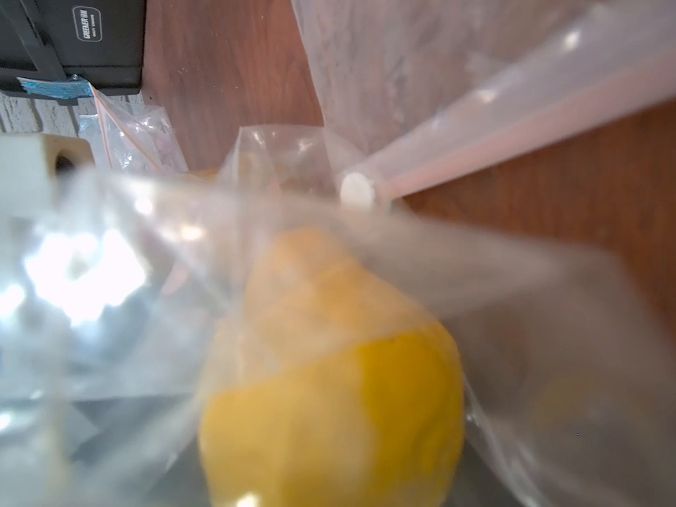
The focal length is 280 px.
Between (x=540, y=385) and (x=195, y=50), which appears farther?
(x=195, y=50)

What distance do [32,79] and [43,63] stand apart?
0.04m

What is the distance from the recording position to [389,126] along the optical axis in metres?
0.07

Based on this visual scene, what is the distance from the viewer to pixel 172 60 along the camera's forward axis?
0.24 meters

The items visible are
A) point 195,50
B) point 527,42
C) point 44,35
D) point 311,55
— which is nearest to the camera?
point 527,42

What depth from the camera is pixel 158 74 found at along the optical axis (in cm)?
30.5

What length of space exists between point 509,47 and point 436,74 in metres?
0.01

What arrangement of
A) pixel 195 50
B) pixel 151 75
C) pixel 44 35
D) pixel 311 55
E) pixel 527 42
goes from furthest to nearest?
pixel 151 75, pixel 44 35, pixel 195 50, pixel 311 55, pixel 527 42

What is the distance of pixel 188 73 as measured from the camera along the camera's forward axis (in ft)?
0.71

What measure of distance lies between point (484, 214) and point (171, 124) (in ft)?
1.15

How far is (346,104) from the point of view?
86mm

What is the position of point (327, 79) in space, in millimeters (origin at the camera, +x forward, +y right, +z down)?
(90, -4, -52)

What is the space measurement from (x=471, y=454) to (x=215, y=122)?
0.704 ft

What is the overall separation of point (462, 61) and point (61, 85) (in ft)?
1.66

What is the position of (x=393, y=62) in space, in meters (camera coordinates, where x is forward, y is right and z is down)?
(0.068, 0.013, -0.043)

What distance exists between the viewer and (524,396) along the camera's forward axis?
0.07 meters

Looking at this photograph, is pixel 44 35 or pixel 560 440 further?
pixel 44 35

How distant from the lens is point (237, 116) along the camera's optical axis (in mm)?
160

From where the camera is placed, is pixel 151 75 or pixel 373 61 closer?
pixel 373 61

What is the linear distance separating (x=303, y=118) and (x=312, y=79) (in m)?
0.02

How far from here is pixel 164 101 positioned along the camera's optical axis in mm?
312

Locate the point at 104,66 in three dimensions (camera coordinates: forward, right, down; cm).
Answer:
(34.7, -29.6, -22.0)

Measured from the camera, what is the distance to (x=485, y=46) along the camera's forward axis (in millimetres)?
52
